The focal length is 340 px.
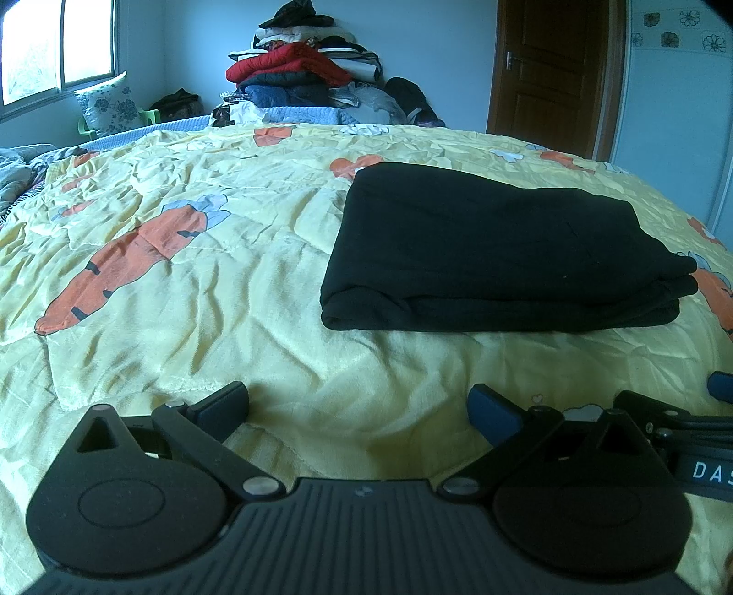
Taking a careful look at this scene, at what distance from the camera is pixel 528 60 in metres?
1.679

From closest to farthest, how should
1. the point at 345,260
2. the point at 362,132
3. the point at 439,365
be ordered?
the point at 439,365, the point at 345,260, the point at 362,132

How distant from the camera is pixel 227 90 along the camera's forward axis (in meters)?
2.092

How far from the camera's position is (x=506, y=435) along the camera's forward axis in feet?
0.338

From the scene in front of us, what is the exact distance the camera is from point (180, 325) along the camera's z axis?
0.572 ft

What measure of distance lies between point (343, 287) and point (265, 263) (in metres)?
0.083

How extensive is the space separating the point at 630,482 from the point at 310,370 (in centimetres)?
13.2

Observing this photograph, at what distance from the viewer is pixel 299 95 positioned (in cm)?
150.2

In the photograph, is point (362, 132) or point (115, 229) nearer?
point (115, 229)

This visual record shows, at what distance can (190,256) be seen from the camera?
0.771ft

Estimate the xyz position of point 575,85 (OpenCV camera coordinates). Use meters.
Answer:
(1.525, -1.594, 1.683)

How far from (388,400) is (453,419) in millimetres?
29

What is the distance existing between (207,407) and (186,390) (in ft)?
0.148

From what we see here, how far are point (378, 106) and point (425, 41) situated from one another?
0.738 m

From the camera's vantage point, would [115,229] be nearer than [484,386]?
No

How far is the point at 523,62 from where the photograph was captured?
1.704 metres

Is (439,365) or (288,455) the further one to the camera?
(439,365)

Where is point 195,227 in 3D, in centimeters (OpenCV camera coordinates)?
(-14.9, -7.1, 27.1)

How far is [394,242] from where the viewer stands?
196 mm

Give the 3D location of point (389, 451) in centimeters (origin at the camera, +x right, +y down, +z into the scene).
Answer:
(1.0, 5.5, 12.1)

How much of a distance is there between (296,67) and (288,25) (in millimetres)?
446

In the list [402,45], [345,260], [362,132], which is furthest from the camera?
[402,45]

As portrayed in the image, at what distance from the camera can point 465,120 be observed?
6.880ft
